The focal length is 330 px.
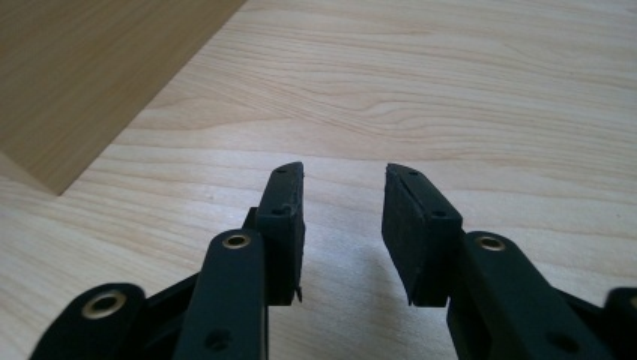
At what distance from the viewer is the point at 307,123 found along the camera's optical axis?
0.525 ft

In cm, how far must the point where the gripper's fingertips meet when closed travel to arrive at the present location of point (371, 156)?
4.1

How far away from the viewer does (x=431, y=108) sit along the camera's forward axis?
163 millimetres

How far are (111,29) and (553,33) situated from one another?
0.789 ft

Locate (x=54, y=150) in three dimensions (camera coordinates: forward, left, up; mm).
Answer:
(133, 108, 12)

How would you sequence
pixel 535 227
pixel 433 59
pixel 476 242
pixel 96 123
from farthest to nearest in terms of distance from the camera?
pixel 433 59 → pixel 96 123 → pixel 535 227 → pixel 476 242

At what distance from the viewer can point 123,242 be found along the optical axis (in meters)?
0.13

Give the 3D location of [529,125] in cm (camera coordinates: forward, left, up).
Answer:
(15.4, -10.0, 2.6)

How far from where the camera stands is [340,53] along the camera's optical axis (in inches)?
7.61

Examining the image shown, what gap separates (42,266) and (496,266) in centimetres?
15.2

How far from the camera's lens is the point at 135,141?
0.518 ft

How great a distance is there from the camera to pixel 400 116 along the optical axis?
0.16 meters

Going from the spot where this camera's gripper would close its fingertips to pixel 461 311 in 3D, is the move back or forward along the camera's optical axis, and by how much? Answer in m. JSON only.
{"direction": "back", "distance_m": 0.043}

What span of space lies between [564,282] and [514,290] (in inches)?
3.01

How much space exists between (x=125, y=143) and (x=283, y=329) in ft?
0.39

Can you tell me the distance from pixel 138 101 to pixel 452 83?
16.4cm

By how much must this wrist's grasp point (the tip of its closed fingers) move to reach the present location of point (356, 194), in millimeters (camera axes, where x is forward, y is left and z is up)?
(23, -7, 1)

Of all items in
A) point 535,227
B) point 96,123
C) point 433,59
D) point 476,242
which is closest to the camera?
point 476,242

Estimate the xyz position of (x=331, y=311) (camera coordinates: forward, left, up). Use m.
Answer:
(0.109, -0.004, -0.044)

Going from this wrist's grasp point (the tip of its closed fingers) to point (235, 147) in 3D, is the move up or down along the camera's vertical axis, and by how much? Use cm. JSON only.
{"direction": "up", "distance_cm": 2.2}

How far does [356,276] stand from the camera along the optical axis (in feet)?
0.38

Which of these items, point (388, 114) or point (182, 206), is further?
point (388, 114)

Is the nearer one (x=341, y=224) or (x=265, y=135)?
(x=341, y=224)

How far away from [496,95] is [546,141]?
35 mm

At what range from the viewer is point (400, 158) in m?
0.15

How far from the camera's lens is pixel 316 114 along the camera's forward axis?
0.536 feet
